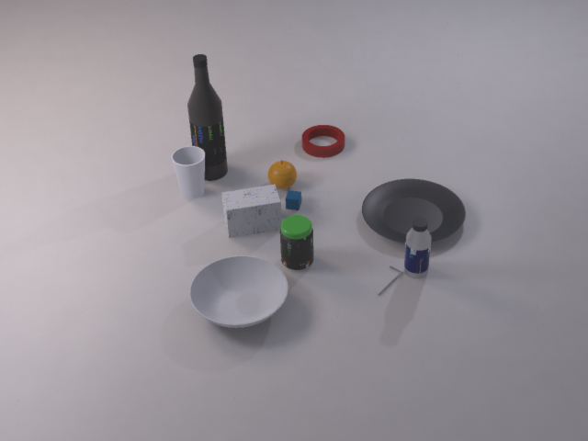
| the bottle located at (207, 121) distance from lens | 6.5 ft |
| the box located at (252, 210) distance from lens | 6.2 ft |
| the cup located at (189, 171) distance from lens | 6.4 ft |
| the jar located at (297, 243) distance from lens | 5.8 ft |
| pixel (332, 156) distance from lens | 7.0 ft |
| pixel (237, 296) distance from lens | 5.8 ft |
